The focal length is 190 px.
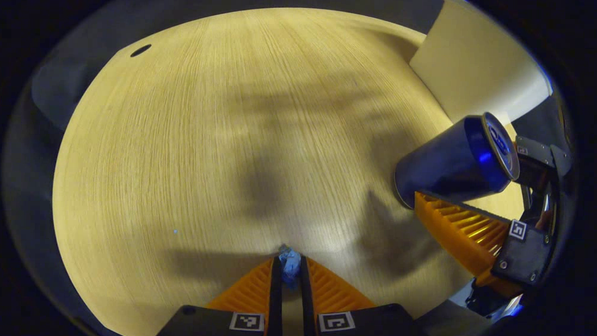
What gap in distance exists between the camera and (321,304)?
68 mm

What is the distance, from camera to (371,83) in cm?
24.6

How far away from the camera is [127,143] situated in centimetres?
16.9

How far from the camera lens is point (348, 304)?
0.214 ft
